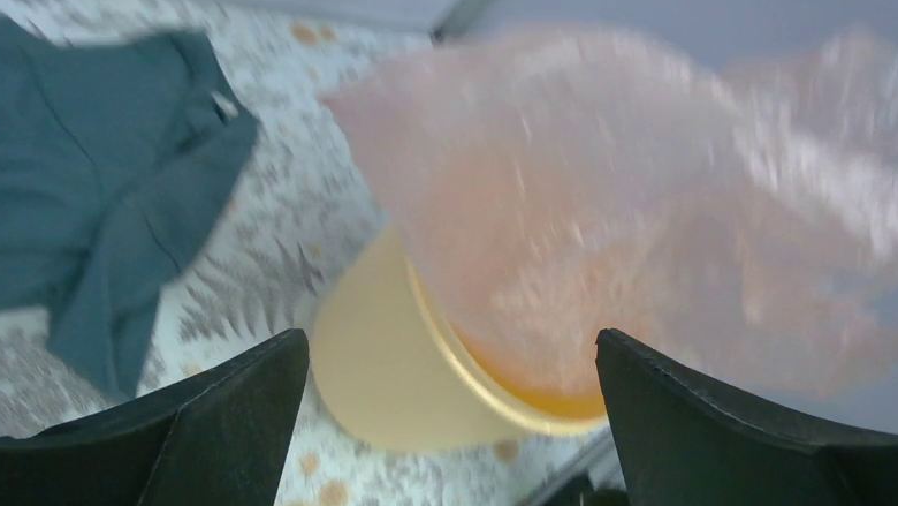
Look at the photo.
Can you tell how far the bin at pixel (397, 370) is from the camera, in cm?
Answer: 35.4cm
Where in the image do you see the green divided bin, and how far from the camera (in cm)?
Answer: green divided bin not visible
